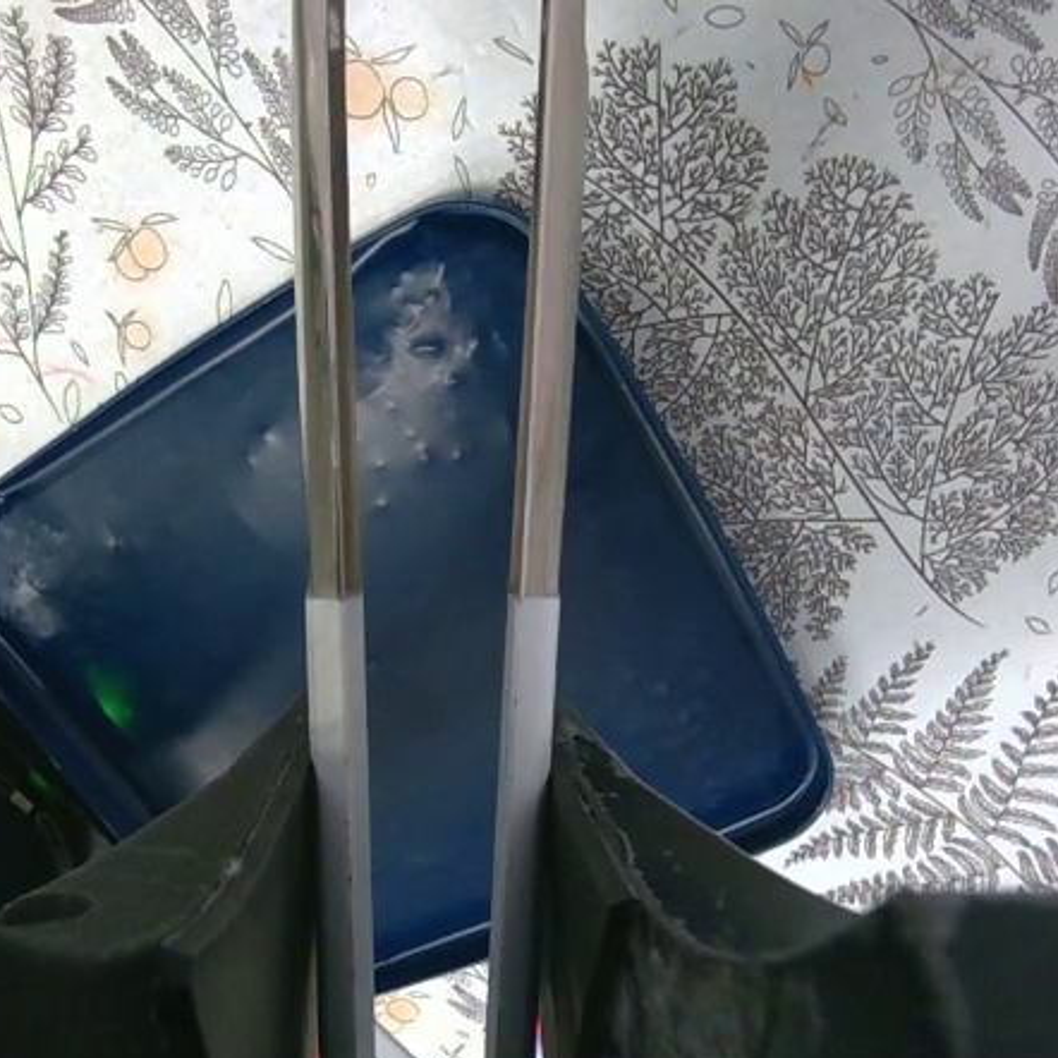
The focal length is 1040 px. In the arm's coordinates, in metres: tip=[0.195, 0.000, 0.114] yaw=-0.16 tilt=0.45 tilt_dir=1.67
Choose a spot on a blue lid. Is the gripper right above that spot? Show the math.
Blue lid: at (120, 563)
Going straight down, the gripper lands at: (493, 467)
Offset right in the image ≈ -0.097 m
Offset up in the image ≈ -0.030 m
Image right, in the arm's axes = (cos(yaw), sin(yaw)) = (cos(-0.16), sin(-0.16)) = (0.987, -0.159)
Image up, in the arm's axes = (-sin(yaw), cos(yaw)) = (0.159, 0.987)
Move = offset right × image right + offset up × image up = -0.097 × (0.987, -0.159) + (-0.030) × (0.159, 0.987) = (-0.101, -0.014) m
New position = tip + move = (0.195, 0.000) + (-0.101, -0.014) = (0.094, -0.014) m
Distance to move = √((-0.101)² + (-0.014)²) = 0.102 m
Lined up (within 0.02 m)? 0.102 ≥ 0.02, so no
